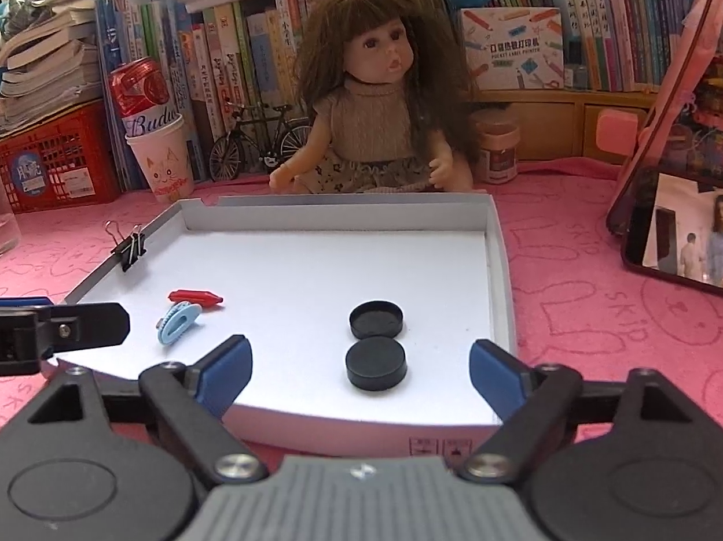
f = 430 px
Estimate how far from the lens the pink cloth is. Use cm. Return JSON.
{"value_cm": 25.4}
Would the black puck near [374, 362] go between two walls 7 cm apart? Return JSON.
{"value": true}
Find which of the black puck near [374, 362] and the seated doll near [381, 67] lies farther from the camera. Return JSON.
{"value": "seated doll"}
